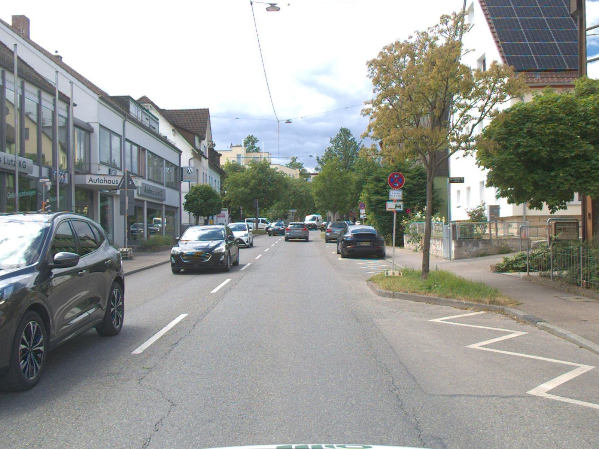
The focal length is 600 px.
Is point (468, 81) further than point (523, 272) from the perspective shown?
No

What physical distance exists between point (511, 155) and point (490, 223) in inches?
390

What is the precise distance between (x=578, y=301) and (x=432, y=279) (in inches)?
125

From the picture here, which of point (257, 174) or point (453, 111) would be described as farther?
point (257, 174)

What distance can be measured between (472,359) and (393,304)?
4.23 metres

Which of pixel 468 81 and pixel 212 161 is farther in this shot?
pixel 212 161

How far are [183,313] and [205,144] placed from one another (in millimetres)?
57300

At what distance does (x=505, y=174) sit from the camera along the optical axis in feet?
44.8

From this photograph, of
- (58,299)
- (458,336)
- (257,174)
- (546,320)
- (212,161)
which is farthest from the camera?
(257,174)

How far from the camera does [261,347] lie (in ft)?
23.9

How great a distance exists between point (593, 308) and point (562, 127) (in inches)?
179

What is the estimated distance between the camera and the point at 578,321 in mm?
8775

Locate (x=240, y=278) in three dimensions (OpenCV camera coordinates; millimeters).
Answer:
(-1553, 1346, 15797)

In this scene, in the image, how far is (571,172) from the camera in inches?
508

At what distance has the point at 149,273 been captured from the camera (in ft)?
59.9

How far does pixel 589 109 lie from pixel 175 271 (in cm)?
1219

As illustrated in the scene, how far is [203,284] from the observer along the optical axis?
14.4m

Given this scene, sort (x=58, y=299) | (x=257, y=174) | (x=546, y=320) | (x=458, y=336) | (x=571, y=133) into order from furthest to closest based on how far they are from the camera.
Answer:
(x=257, y=174) → (x=571, y=133) → (x=546, y=320) → (x=458, y=336) → (x=58, y=299)

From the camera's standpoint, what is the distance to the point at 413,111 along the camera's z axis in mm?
12659

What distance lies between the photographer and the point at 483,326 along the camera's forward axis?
881 cm

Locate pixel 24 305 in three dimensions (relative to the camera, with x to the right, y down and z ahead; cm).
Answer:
(-246, 69, 540)

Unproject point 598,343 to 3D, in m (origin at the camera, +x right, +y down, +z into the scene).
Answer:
(3.62, 1.38, 7.38)

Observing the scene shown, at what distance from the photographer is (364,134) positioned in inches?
591
